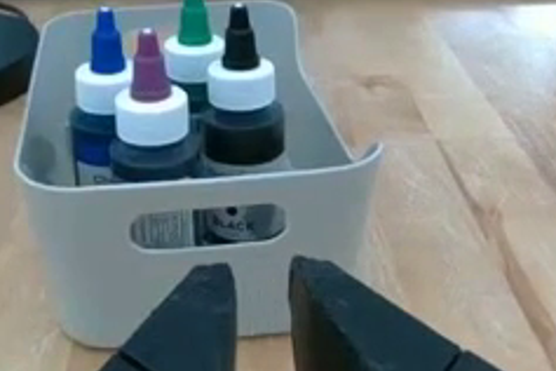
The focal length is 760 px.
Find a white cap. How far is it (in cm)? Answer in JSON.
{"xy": [242, 90], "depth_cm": 30.1}
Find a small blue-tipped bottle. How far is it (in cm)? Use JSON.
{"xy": [102, 78], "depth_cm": 30.2}
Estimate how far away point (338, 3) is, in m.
0.679
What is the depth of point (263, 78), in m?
0.302
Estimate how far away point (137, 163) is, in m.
0.283
